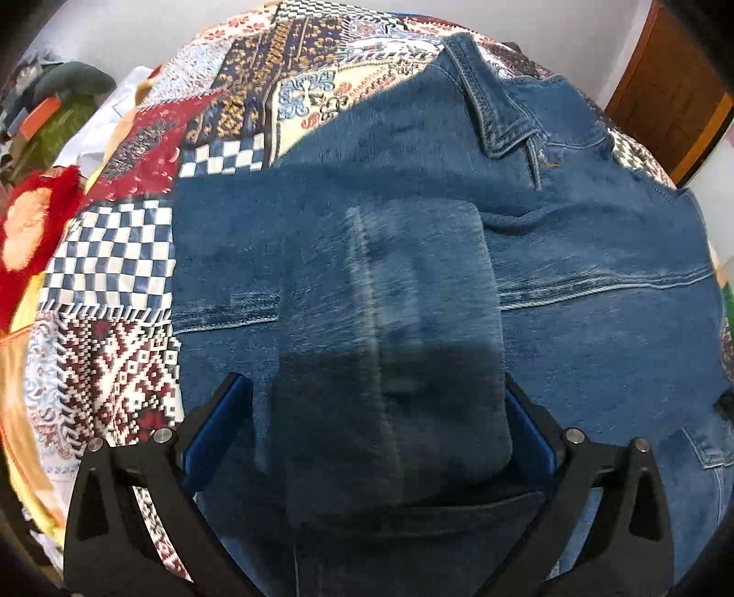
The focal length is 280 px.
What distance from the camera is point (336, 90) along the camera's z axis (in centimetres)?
18.8

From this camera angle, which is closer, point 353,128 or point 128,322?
point 353,128

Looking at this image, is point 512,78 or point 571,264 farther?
point 512,78

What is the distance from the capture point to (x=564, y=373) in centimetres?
10.8

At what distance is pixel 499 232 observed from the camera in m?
0.133

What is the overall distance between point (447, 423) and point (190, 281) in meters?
0.132

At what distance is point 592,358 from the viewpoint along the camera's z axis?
108mm

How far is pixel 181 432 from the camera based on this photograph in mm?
65

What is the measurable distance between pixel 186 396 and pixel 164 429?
0.179 ft

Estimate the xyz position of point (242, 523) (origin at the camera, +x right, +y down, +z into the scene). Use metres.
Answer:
(-0.056, 0.104, 0.088)

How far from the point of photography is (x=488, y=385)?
84 millimetres

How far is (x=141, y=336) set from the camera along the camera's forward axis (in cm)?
16.1

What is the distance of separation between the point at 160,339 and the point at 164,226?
9.1cm

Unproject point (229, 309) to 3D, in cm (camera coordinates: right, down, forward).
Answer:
(-6.3, 0.6, 12.0)

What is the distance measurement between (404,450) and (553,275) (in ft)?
0.381

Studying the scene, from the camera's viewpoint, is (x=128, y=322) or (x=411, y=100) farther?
(x=128, y=322)

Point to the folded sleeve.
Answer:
(389, 331)

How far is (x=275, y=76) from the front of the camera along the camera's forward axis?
213mm
